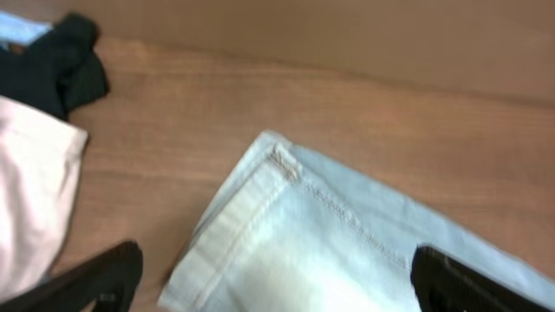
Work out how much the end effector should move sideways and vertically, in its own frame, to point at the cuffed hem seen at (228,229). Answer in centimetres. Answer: Left 5.1 centimetres, down 12.0 centimetres.
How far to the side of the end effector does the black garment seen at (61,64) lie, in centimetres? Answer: Left 22.5 centimetres.
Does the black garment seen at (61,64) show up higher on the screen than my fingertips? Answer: Yes.
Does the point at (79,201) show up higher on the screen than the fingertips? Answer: Yes.
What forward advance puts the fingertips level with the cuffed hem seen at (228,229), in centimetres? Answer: 15.4 centimetres.
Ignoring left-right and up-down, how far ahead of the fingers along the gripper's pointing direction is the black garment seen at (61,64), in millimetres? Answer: 229 millimetres.
